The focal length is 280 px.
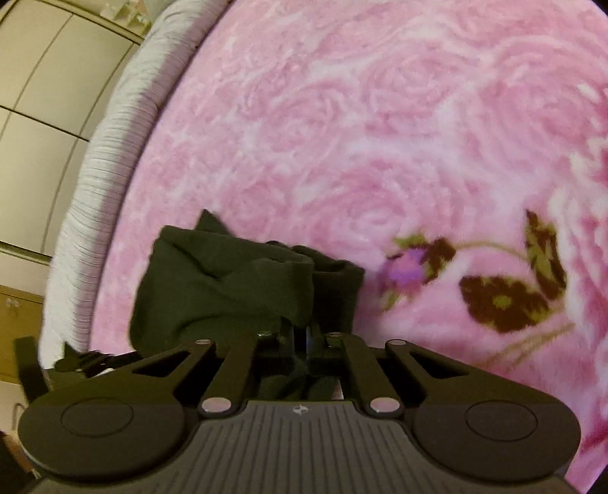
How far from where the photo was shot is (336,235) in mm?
208

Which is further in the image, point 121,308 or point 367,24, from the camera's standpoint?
point 121,308

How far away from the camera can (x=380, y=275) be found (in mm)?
178

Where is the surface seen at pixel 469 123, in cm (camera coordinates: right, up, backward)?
(11.4, 9.4, -15.4)

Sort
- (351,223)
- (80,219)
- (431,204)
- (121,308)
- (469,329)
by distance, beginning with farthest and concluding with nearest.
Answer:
(80,219) → (121,308) → (351,223) → (431,204) → (469,329)

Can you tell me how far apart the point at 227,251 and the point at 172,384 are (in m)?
0.175

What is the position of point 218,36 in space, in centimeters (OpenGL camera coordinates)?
(-23.1, 60.6, -56.7)

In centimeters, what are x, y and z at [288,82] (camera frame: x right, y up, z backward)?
(-1.9, 21.8, -29.9)

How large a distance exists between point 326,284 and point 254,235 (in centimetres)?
13.3

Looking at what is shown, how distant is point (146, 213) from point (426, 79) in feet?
1.711

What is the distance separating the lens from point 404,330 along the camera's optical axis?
16.1 cm

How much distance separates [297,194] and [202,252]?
10.1 cm

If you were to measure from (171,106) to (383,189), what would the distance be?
26.53 inches

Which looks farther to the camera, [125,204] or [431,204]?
[125,204]

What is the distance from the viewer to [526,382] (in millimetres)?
108

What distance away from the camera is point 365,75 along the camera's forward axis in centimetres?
22.3

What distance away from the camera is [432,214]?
16.4 cm

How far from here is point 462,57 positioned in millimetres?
161

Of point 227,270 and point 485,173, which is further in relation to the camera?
point 227,270

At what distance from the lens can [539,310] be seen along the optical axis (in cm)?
11.2

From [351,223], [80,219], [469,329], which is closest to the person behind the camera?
[469,329]

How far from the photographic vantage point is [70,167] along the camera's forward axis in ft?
4.442

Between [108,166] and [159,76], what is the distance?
0.292 metres
